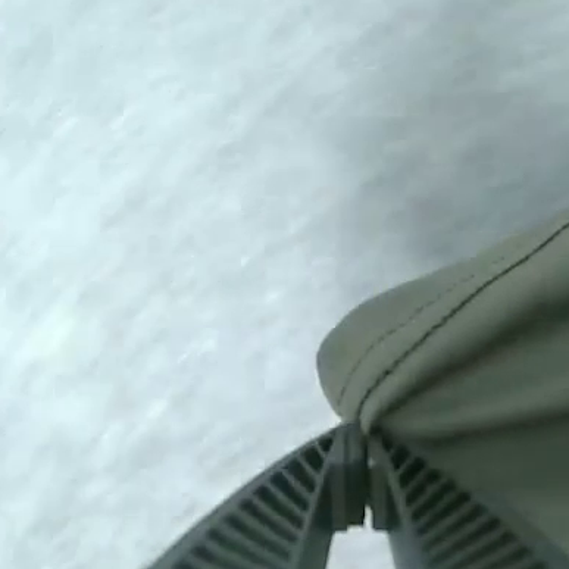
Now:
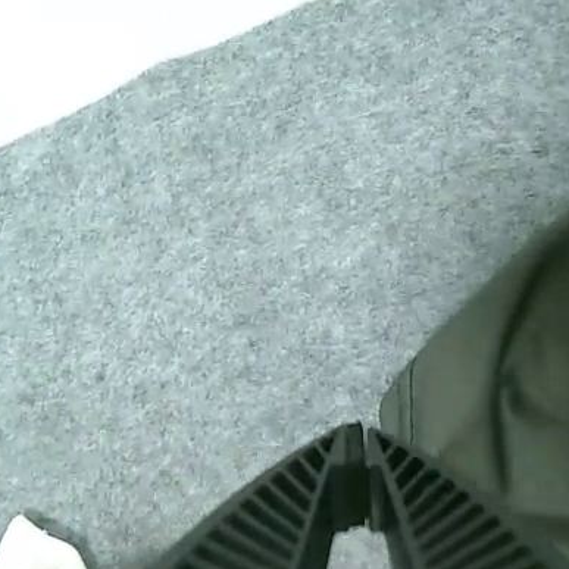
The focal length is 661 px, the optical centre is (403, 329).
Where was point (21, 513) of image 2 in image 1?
out of view
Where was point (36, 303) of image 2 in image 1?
out of view
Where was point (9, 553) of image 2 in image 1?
out of view
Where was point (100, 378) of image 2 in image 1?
out of view
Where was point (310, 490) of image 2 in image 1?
on the gripper
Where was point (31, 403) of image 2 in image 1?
out of view
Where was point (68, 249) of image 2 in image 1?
out of view
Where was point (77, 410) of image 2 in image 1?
out of view
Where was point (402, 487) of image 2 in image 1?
on the gripper
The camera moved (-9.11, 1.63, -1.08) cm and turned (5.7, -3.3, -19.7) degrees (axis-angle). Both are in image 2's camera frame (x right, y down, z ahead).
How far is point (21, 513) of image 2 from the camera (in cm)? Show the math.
Same point in image 1: out of view, so can't triangulate
Depth by eye ≈ 27.8 cm
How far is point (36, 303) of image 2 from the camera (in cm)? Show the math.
Same point in image 1: out of view, so can't triangulate
Depth by eye ≈ 29.4 cm
